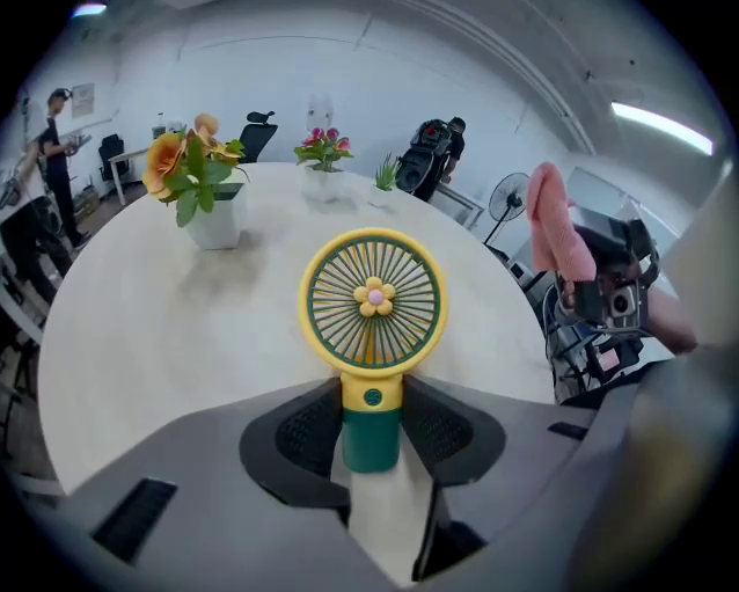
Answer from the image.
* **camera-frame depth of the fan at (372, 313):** 96 mm
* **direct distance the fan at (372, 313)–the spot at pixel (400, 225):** 348 mm
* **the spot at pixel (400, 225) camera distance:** 389 mm
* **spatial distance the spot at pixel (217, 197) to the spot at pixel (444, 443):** 274 mm
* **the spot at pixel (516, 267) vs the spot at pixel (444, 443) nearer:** The spot at pixel (444, 443)
